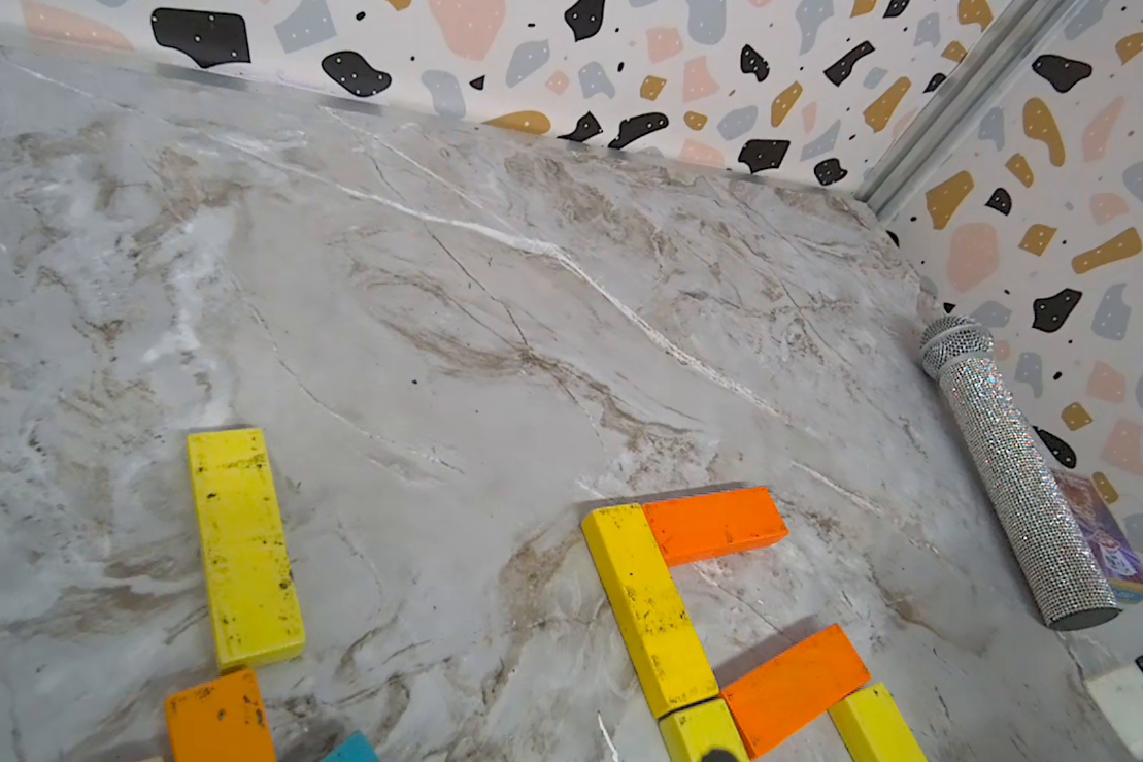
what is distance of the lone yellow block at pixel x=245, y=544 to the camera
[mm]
262 mm
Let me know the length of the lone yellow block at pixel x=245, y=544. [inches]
3.5 in
